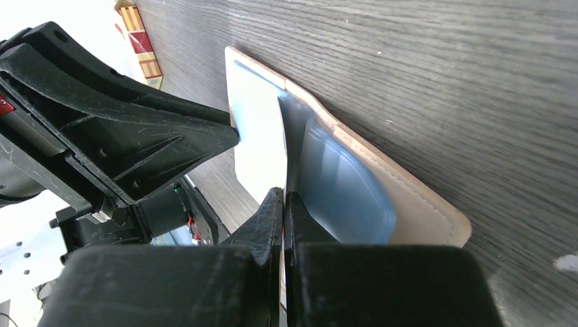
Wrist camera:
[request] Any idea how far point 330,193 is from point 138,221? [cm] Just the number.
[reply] 33.8
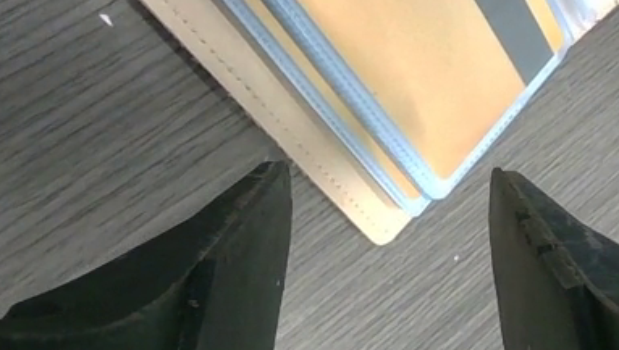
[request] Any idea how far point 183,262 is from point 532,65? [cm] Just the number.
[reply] 12.9
